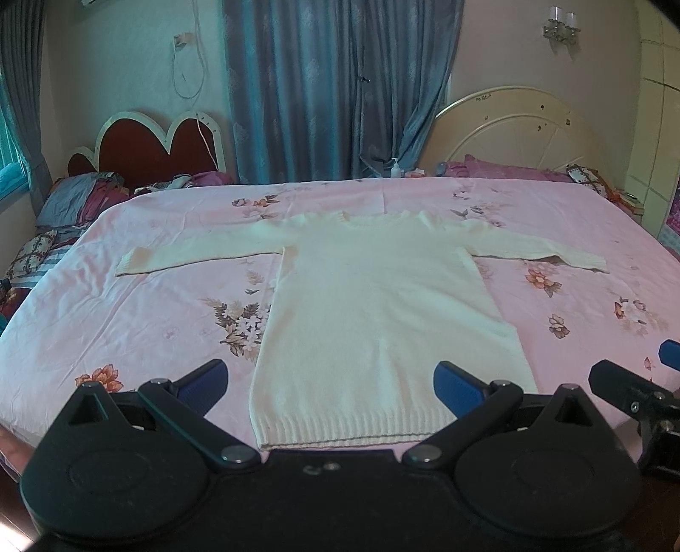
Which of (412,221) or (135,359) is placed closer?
(135,359)

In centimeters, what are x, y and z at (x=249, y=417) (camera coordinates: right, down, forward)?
(-9.6, 14.8, 33.3)

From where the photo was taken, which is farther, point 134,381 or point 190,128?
point 190,128

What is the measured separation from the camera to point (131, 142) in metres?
1.683

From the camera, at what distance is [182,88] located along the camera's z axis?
5.066 feet

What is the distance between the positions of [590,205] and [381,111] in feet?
4.338

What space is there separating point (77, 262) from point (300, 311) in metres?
0.600

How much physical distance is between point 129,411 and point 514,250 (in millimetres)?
696

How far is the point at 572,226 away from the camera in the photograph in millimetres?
669

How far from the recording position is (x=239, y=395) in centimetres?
35.6

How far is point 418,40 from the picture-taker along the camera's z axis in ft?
4.506

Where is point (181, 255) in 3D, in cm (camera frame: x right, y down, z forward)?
(-32.5, -6.9, 62.1)

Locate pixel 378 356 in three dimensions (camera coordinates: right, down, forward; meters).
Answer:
(0.057, 0.088, 0.396)

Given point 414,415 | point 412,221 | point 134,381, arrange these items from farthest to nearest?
point 412,221 > point 134,381 > point 414,415

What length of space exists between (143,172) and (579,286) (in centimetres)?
238.8

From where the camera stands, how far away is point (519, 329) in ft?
1.377

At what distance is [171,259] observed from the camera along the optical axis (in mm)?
609

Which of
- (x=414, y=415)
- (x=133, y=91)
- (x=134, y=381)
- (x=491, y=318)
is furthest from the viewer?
(x=133, y=91)

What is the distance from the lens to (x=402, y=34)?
136.4 centimetres

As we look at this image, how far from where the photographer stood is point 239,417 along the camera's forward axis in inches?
13.08

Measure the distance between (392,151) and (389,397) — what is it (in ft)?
5.920

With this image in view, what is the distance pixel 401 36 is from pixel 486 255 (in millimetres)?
1602

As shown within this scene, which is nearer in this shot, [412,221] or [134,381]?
[134,381]
